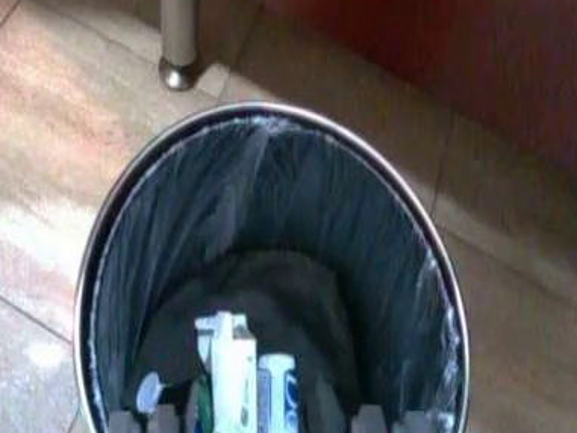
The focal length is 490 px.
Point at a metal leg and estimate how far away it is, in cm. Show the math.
Pixel: (179, 17)
Endpoints: (159, 18), (197, 18)
Apparent span = 197 - 159 = 38 px
Actual span: about 4.7 cm
Distance from the camera = focal length * actual span / apparent span = 490 * 4.7 / 38 = 60.6 cm
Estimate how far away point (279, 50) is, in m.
0.72
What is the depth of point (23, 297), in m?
0.56
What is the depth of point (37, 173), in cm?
61.4
